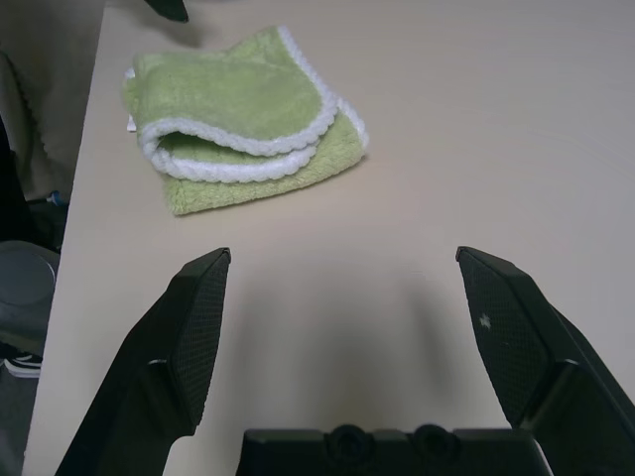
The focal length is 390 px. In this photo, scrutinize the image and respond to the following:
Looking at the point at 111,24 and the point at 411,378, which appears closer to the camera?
the point at 411,378

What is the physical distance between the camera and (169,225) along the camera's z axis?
22.0 cm

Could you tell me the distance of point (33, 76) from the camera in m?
1.003

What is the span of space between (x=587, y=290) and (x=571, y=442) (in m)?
0.152

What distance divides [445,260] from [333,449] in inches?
6.52

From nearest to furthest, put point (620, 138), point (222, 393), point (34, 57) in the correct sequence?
point (222, 393), point (620, 138), point (34, 57)

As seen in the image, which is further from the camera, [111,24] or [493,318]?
[111,24]

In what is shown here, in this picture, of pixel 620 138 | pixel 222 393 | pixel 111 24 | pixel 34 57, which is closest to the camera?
pixel 222 393

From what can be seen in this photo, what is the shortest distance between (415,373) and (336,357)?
3.6cm

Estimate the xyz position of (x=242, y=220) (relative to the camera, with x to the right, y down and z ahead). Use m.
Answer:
(-0.039, -0.010, 0.224)

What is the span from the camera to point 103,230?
0.707 feet

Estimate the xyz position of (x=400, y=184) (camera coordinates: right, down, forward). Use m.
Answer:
(0.056, -0.033, 0.244)

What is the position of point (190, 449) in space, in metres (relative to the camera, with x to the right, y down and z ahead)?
(-0.047, 0.083, 0.151)

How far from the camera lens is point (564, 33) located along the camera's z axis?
0.371m

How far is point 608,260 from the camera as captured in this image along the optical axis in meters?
0.209

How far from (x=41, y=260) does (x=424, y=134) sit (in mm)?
375

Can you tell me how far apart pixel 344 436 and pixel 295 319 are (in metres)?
0.124

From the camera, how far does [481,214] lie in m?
0.229

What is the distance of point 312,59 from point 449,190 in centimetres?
17.9

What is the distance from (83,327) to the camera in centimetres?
17.9

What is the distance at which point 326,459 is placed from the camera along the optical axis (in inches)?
2.38

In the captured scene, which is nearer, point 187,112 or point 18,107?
point 187,112

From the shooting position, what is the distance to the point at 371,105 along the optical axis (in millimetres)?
296
